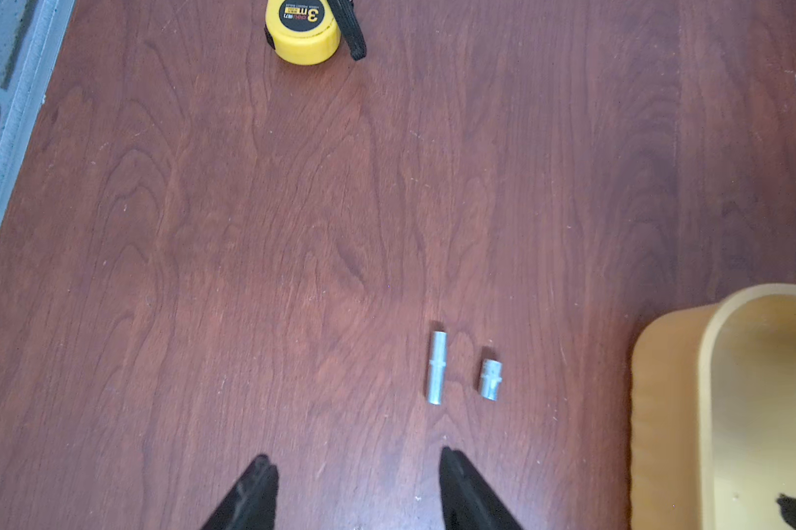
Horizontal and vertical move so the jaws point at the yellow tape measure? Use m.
left 0.044 and up 0.138

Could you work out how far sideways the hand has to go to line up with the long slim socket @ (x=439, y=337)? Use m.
right 0.054

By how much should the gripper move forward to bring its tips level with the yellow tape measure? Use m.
0.253

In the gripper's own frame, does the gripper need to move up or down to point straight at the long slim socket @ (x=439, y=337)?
down

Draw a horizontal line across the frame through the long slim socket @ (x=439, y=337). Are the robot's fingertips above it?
no

